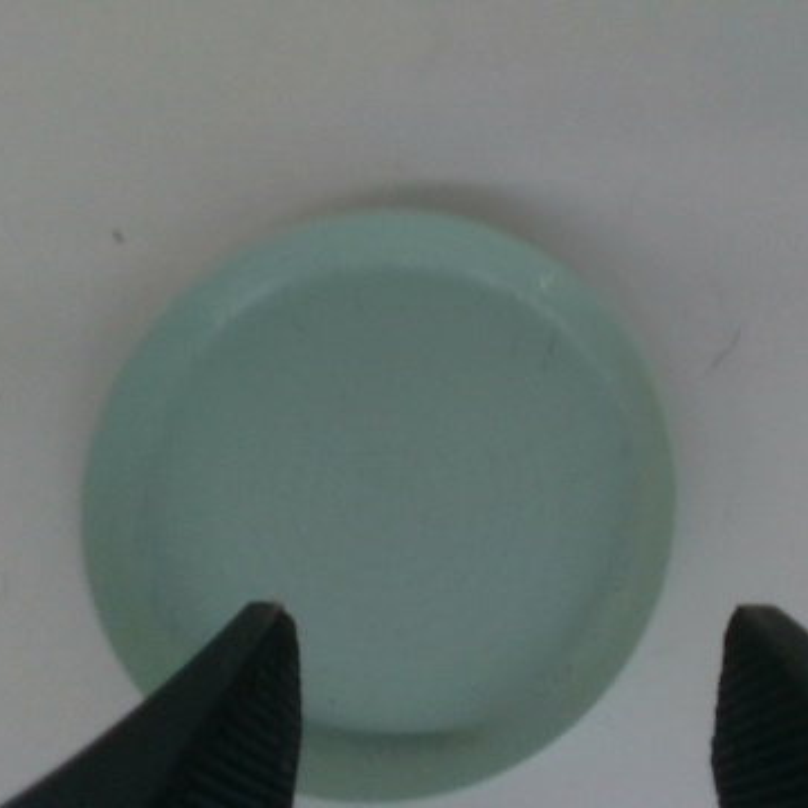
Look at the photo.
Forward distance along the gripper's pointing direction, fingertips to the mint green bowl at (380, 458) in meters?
0.201 m.
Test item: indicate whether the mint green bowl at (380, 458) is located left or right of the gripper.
Left.
